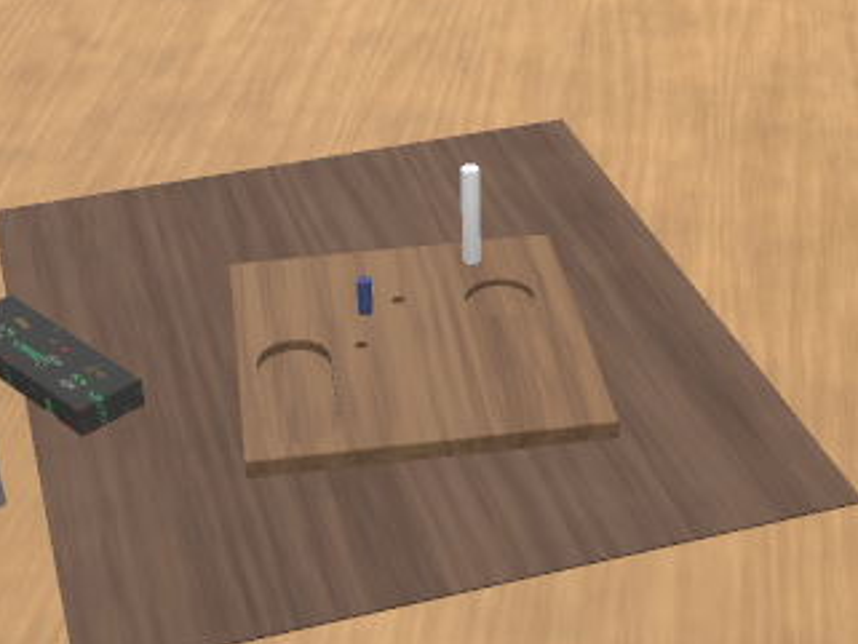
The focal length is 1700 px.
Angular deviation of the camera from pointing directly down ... 57°
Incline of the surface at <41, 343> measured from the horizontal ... 0°
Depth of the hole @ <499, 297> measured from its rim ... 0.3 centimeters
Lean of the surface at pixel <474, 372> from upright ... 90°
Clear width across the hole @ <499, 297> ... 3.0 centimeters
